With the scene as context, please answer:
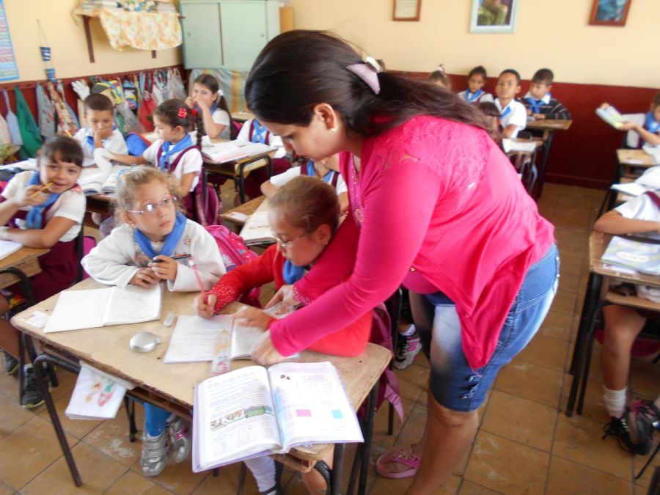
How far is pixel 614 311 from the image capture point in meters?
1.80

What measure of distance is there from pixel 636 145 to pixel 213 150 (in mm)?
3524

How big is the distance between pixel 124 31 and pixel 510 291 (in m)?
5.42

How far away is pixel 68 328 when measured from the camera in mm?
1220

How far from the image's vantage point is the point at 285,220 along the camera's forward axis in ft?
4.05

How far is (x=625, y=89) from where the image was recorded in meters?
4.52

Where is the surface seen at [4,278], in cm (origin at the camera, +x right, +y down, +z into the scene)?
(-122, 12, 170)

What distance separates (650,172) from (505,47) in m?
3.44

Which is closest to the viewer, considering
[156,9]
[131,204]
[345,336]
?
[345,336]

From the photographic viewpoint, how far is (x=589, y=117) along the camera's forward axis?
4781mm

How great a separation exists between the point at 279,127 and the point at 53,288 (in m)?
1.68

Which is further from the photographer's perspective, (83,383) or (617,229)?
(617,229)

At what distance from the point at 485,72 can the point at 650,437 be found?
4271mm

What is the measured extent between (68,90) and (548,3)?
16.6ft

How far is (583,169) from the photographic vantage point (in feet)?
16.3

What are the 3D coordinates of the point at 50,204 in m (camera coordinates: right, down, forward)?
(-1.18, -0.18, 1.91)

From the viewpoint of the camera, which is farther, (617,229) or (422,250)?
(617,229)

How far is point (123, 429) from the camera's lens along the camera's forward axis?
1854 millimetres

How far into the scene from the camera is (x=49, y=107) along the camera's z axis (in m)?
4.53

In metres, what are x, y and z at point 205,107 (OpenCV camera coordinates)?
(-1.04, -1.18, 3.79)

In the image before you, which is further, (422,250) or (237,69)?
(237,69)

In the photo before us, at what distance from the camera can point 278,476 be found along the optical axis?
5.06 feet

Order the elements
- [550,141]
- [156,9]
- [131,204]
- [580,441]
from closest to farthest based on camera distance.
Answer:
1. [131,204]
2. [580,441]
3. [550,141]
4. [156,9]
